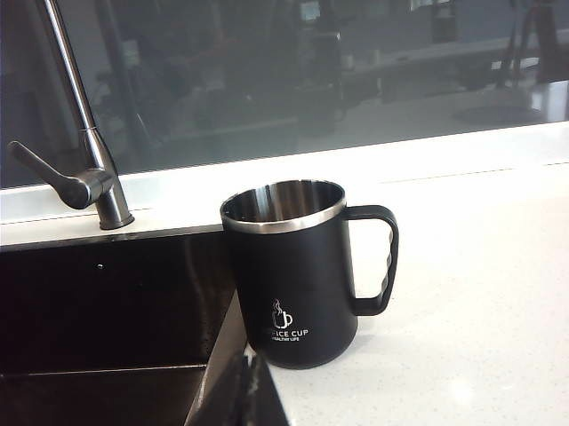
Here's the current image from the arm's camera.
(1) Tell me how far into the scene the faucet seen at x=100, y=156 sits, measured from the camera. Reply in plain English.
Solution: Estimated at 22 in.
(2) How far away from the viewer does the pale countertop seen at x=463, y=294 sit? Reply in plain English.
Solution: It's 13 in away.
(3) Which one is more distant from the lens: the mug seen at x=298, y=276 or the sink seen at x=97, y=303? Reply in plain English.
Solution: The sink is further.
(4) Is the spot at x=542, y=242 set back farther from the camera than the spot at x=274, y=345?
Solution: Yes.
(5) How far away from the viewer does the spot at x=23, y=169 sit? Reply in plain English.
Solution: 26 in, roughly.
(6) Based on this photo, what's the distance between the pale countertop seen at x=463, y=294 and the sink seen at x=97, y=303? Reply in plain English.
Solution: ~18 in
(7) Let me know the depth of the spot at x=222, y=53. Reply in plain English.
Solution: Depth: 22 in.
